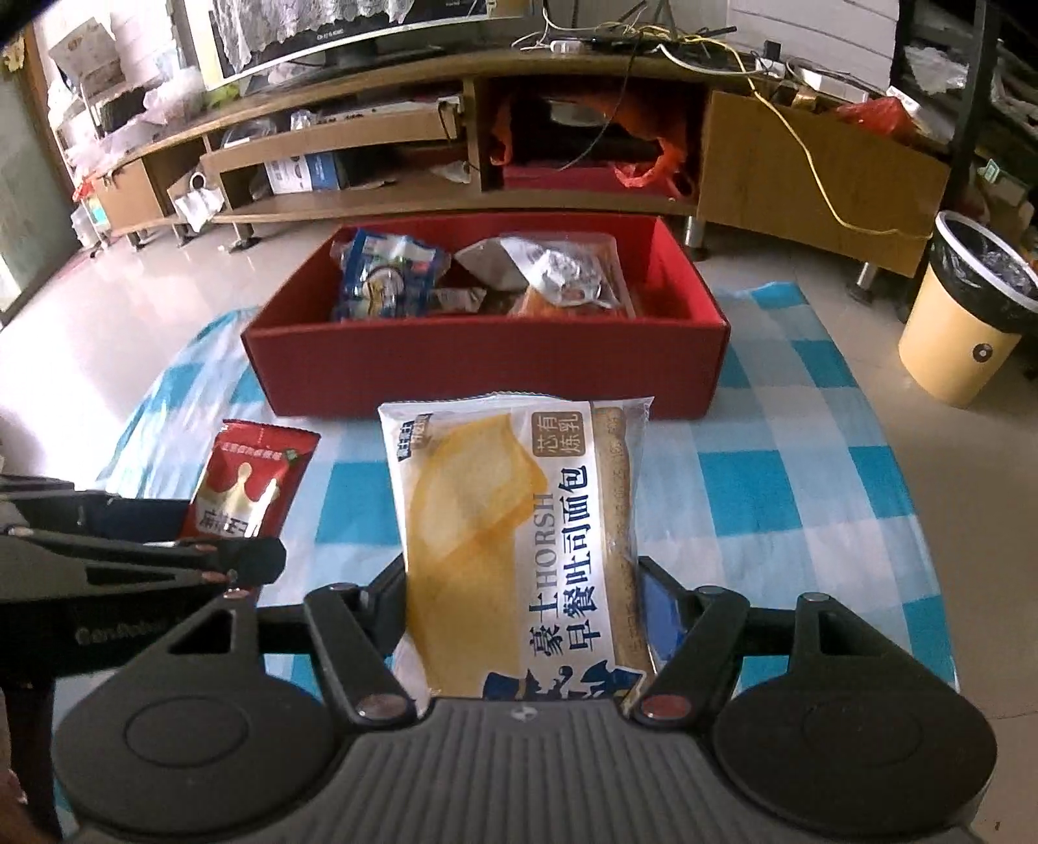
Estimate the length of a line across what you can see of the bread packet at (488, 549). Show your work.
True size ~ 6.4 cm
Endpoints: (402, 552), (636, 545)
Size in pixels = sqrt((636 - 402)**2 + (552 - 545)**2) = 234 px
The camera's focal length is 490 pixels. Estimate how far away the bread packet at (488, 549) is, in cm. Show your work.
Depth = focal length * true size / size in pixels = 490 * 6.4 / 234 = 13.4 cm
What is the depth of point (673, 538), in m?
0.243
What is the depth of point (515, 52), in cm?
65.2
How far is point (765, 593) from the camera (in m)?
0.219
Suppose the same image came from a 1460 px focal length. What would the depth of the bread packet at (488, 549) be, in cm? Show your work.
Depth = focal length * true size / size in pixels = 1460 * 6.4 / 234 = 39.9 cm
